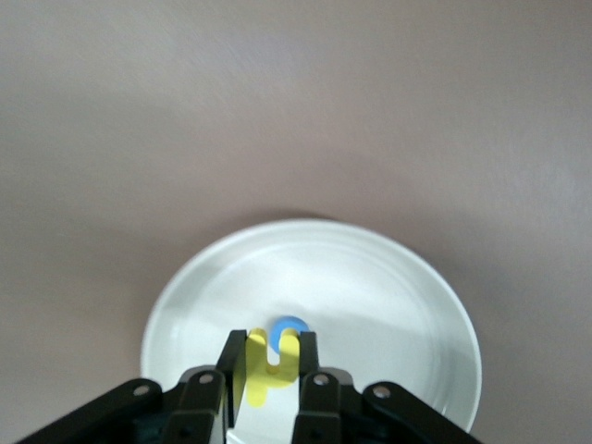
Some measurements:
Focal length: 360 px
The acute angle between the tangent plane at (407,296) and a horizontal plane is 21°.
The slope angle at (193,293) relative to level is 38°.
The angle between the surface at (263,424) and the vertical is 88°.
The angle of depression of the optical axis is 78°.
